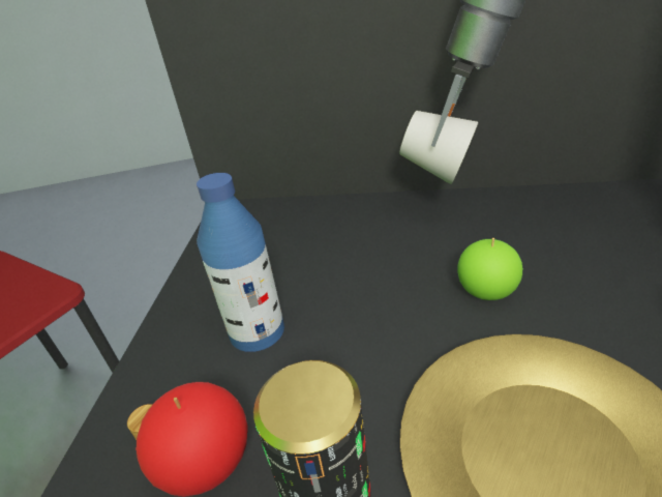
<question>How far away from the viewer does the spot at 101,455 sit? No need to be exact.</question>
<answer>16 inches</answer>
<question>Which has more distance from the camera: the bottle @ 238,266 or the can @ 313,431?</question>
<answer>The bottle</answer>
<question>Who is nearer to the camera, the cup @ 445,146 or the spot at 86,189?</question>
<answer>The cup @ 445,146</answer>
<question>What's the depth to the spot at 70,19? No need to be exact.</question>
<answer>91 inches</answer>
